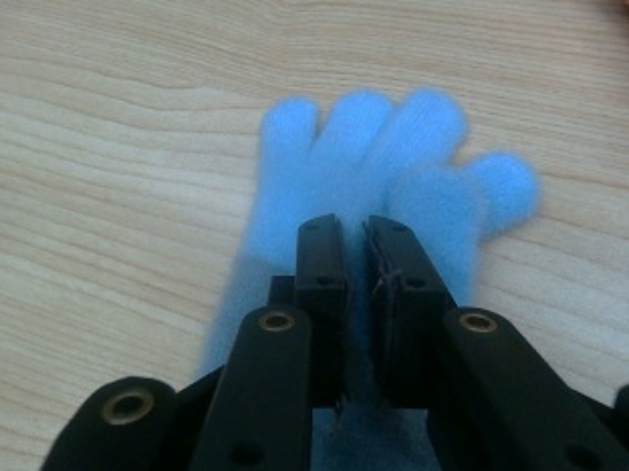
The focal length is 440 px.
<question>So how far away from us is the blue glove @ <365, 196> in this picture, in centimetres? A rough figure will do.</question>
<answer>~11 centimeters.</answer>
